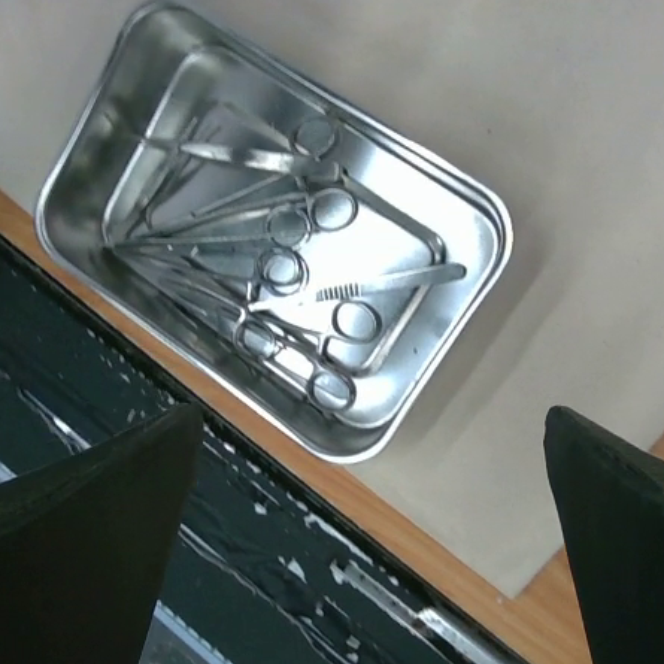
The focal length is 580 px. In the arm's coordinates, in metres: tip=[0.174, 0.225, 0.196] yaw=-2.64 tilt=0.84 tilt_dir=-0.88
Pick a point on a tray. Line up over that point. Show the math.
Tray: pixel (176, 72)
Where the gripper would land: (449, 366)
Gap right in the picture ≈ -0.164 m
Gap up in the picture ≈ 0.173 m
Picture right, in the arm's axes = (cos(yaw), sin(yaw)) = (cos(-2.64), sin(-2.64)) = (-0.877, -0.481)
Picture up, in the arm's axes = (-sin(yaw), cos(yaw)) = (0.481, -0.877)
Move = gap right × picture right + gap up × picture up = -0.164 × (-0.877, -0.481) + 0.173 × (0.481, -0.877) = (0.227, -0.073) m
Target = tip + move = (0.174, 0.225) + (0.227, -0.073) = (0.401, 0.152) m
Distance to move = √(0.227² + (-0.073)²) = 0.238 m
Lined up already (within 0.02 m)? 0.238 ≥ 0.02, so no
